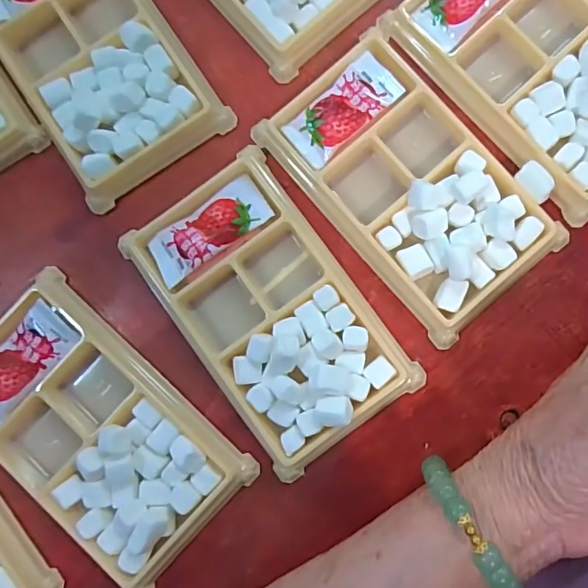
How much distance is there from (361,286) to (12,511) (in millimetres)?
193

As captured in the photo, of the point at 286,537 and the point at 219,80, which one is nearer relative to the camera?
the point at 286,537

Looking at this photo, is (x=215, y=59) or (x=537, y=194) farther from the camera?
(x=215, y=59)

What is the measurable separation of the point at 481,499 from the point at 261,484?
10.2 cm

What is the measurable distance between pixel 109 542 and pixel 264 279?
0.135 metres

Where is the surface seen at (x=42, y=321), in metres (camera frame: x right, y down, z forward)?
(-0.114, 0.013, 0.247)

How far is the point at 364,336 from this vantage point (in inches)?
8.79

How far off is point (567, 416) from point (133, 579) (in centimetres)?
19.4

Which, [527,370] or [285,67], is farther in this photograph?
[285,67]

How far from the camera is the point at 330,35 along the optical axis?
0.248 meters

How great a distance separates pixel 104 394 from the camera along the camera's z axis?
25.8 cm

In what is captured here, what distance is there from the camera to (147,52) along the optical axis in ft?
0.821

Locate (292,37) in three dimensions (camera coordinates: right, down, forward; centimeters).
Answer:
(0.0, -12.2, 24.5)

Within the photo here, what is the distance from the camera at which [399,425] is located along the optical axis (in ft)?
0.755

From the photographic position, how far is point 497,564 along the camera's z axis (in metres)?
0.163

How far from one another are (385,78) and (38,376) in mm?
211

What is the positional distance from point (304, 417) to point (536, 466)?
98 mm

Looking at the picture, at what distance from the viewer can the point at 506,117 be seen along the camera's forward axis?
22.6 centimetres

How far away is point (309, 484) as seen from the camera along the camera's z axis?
0.761ft

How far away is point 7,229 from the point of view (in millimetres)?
267

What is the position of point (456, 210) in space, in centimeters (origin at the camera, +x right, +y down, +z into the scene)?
(7.4, -3.8, 22.3)
